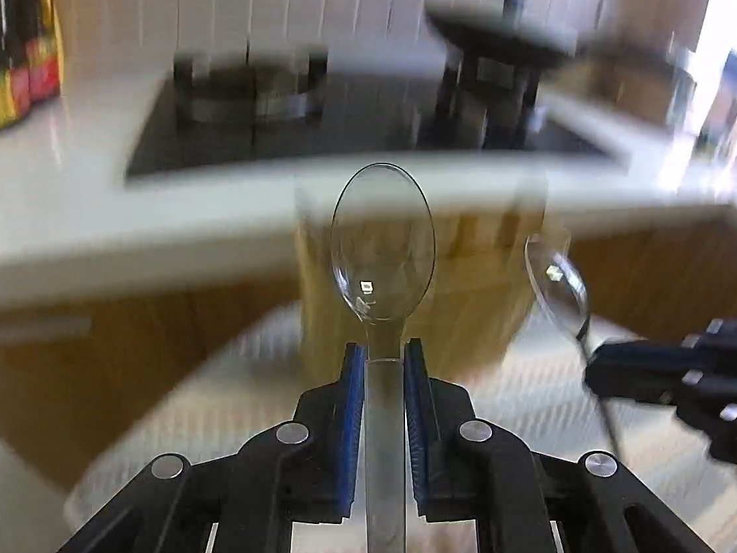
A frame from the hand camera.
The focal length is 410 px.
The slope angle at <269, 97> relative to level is 27 degrees.
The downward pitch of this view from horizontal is 44 degrees.
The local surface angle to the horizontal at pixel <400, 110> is 3 degrees.
